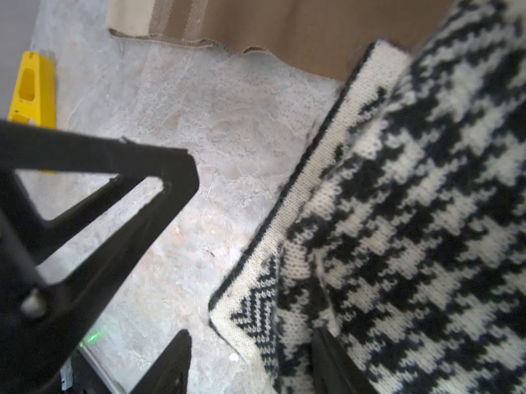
Projected onto the approach axis, the distance from the fingertips to the cloth at 415,246 comes to 2.5 cm.
With respect to the fingers, the cloth at 415,246 is located on the right.
For the fingers to point right at the cloth at 415,246, the wrist-cam view says move up.
